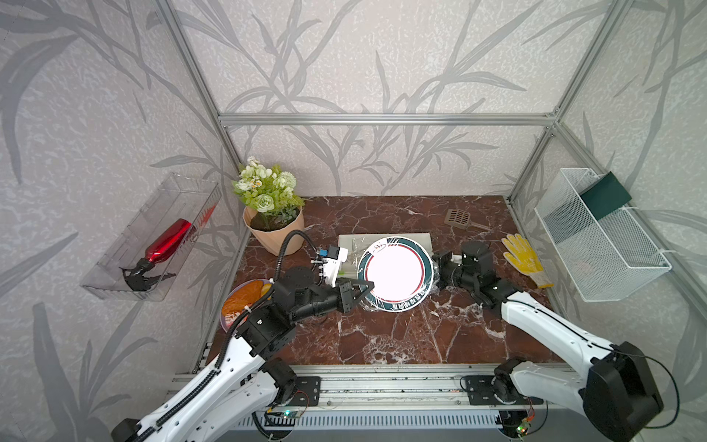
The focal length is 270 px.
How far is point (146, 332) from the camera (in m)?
0.69
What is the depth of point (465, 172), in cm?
117.7
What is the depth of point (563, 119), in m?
0.95
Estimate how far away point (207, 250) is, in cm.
93.5
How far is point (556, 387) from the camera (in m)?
0.52
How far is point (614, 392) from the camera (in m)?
0.40
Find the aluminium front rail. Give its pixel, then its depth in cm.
(332, 387), 76.4 cm
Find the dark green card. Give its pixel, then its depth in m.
(603, 195), 0.745 m
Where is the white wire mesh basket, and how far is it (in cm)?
(614, 252), 62.0 cm
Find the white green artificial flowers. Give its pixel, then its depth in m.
(263, 189), 0.854 m
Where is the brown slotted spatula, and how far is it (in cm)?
(458, 218), 113.2 cm
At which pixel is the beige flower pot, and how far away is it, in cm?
(267, 228), 97.0 cm
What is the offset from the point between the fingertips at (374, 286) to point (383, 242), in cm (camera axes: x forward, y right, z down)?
-0.7, 2.3, -10.4
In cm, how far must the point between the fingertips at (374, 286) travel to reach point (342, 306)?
11.0
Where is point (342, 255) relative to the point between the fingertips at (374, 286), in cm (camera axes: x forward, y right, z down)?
-3.7, -7.2, -7.8
